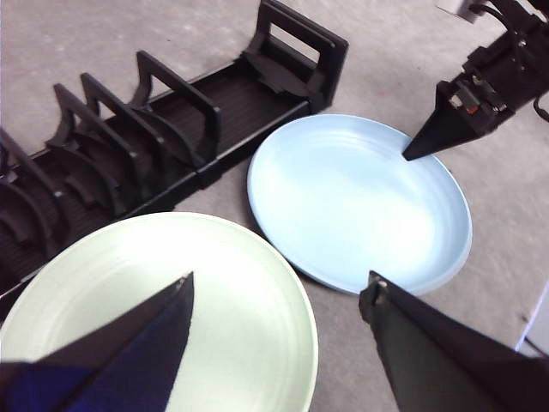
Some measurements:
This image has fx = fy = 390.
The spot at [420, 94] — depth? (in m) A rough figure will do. ~0.49 m
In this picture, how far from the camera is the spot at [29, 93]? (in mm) ~405 mm
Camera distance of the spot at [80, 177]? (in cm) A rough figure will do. ~32 cm
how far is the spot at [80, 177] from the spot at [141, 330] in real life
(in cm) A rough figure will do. ~27 cm
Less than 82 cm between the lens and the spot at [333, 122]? yes
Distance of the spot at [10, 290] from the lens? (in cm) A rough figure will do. ~26 cm
